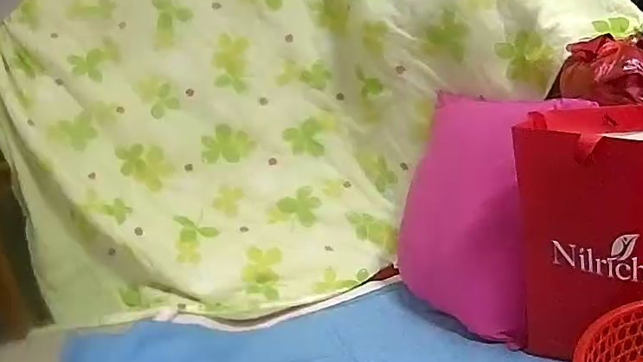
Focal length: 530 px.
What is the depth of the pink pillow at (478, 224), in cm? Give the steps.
Physical size ≈ 35.9 cm
Endpoints: (451, 315), (515, 101)
Apparent size = √((515 − 451)² + (315 − 101)²) = 223 px
Depth = focal length × physical size / apparent size = 530 × 35.9 / 223 = 85.3 cm
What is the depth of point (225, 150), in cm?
121.4
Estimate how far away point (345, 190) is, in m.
1.24
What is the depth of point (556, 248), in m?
0.61
